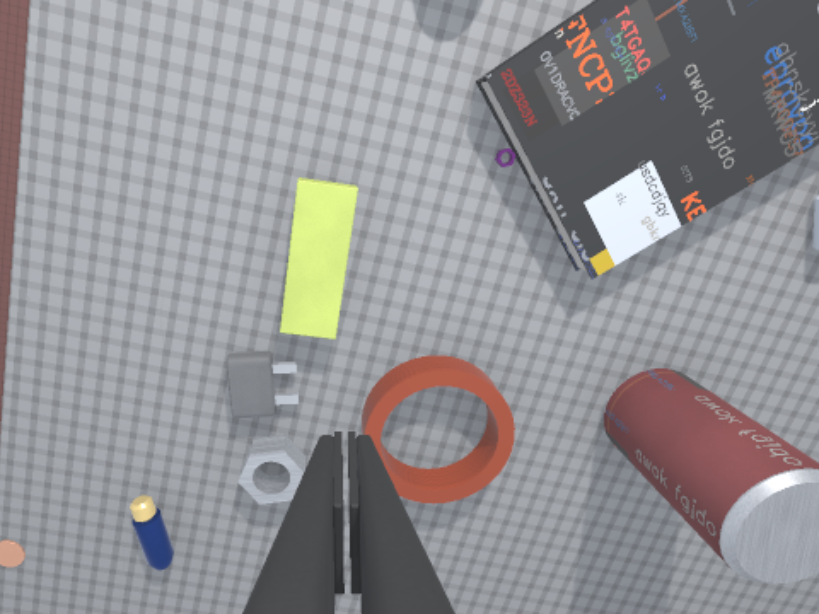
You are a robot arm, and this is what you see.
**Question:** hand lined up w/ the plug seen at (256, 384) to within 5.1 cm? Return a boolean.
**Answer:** False

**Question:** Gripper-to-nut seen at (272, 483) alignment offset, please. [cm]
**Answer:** left: 4.7; down: 16.1

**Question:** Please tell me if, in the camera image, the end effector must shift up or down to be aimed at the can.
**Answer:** down

